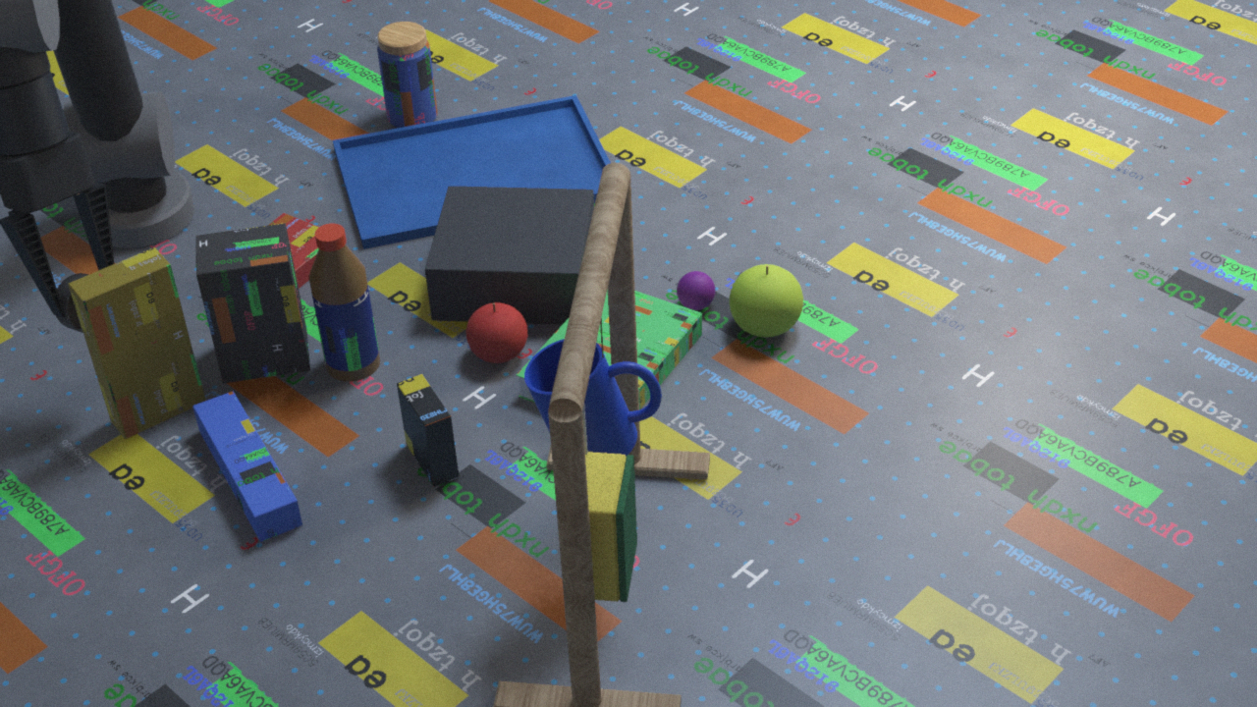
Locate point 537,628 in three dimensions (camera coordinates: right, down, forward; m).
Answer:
(-0.082, 0.250, 1.570)

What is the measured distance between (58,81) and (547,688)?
124.3 cm

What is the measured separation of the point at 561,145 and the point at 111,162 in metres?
0.538

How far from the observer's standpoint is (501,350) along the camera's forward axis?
5.947 ft

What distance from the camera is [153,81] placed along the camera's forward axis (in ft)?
7.542

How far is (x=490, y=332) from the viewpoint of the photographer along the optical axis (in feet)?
5.930

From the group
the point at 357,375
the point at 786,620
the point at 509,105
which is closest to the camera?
the point at 786,620

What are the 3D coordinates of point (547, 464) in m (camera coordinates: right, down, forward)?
(-0.080, 0.110, 1.717)

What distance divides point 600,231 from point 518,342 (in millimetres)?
426

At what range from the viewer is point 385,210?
2058 mm

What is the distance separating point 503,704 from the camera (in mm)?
1492

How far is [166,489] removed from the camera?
5.641ft

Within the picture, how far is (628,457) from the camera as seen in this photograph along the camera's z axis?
138.9cm

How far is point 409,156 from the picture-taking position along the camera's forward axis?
2.142m

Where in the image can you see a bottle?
[343,307]

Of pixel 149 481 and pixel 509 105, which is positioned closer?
pixel 149 481

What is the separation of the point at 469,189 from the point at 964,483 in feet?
2.159
